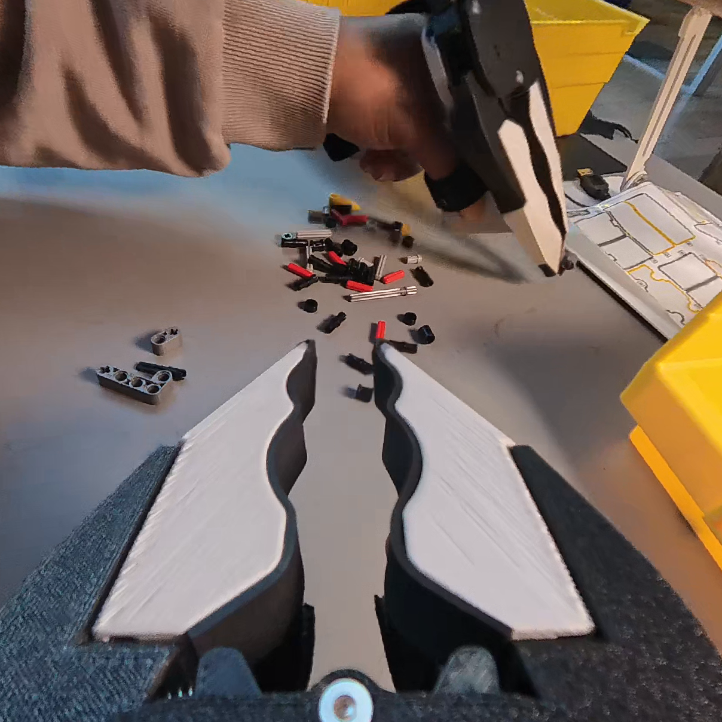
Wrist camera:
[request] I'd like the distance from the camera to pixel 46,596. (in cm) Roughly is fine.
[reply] 6
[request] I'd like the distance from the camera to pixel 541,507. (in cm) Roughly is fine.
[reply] 8
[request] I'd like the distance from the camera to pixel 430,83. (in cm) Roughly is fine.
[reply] 26
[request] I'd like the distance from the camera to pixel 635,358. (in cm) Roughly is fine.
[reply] 30
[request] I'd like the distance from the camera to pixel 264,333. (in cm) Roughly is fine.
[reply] 26
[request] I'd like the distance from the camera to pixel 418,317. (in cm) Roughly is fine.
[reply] 29
